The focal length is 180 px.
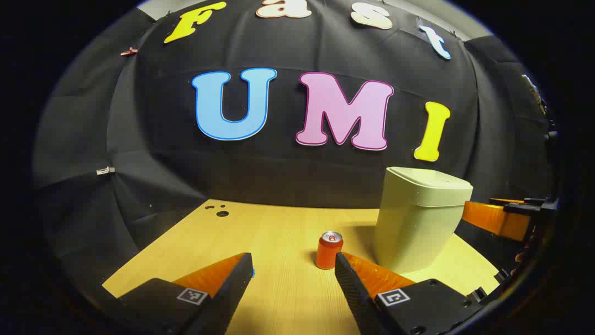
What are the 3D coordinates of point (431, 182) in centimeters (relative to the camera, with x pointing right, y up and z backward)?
(25.5, -2.8, -26.4)

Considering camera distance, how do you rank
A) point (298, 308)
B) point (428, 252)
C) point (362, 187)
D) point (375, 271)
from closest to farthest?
point (375, 271) < point (298, 308) < point (428, 252) < point (362, 187)

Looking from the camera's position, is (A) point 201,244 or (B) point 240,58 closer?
(A) point 201,244

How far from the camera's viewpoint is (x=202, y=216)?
62.8cm

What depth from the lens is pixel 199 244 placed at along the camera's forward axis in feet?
1.445

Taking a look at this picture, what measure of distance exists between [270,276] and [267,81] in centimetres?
69.5

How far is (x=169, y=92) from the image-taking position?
0.561m

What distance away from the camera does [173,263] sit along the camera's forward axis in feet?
1.053

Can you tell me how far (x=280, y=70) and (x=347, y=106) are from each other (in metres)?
0.285

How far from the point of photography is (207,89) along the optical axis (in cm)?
57.1

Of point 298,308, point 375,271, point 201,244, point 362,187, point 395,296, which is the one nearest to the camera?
point 395,296

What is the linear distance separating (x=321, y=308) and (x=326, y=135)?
600 millimetres

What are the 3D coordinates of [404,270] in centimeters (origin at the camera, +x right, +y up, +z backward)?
(29.0, -30.1, -33.0)

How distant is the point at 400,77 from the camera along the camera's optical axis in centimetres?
50.9

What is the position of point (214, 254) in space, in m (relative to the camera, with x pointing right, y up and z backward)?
(-0.240, -0.280, -0.411)

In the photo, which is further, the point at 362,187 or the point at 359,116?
the point at 362,187

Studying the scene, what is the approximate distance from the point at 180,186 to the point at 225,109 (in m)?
0.463

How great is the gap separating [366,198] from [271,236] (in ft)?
1.441

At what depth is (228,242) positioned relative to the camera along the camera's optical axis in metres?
0.480

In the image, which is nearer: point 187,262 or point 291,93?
point 187,262

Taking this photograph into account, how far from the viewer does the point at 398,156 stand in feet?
2.020

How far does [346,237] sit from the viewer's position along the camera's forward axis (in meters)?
0.546

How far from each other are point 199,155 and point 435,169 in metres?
1.001
